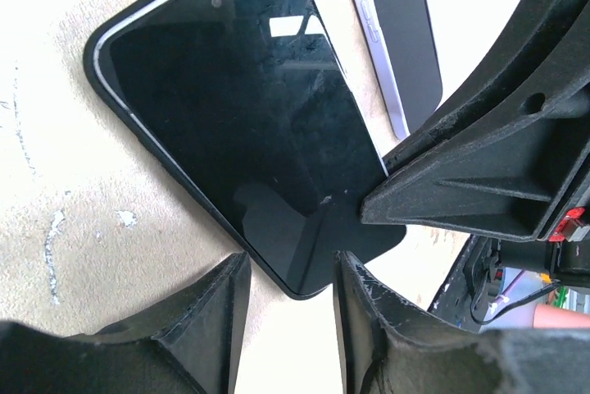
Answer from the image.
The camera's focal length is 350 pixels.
Compute the distance between the fingertips and the phone at (215, 73).
=> 7.8 cm
